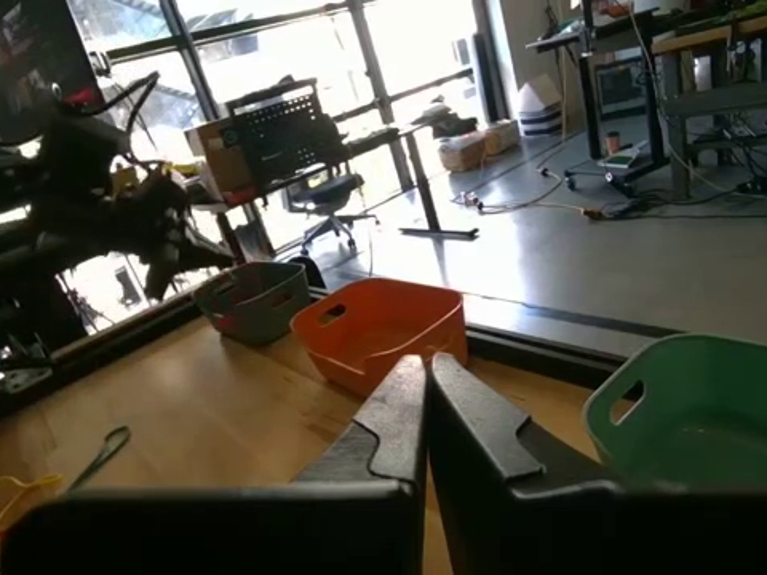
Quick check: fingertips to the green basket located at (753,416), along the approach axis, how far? 5.4 in
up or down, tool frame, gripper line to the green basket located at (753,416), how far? 4.1 in down
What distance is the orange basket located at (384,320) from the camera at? 20.3 in
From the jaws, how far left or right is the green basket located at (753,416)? 7.4 in to the right
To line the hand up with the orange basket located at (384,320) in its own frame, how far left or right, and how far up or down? 0.4 in to the left, 6.1 in down
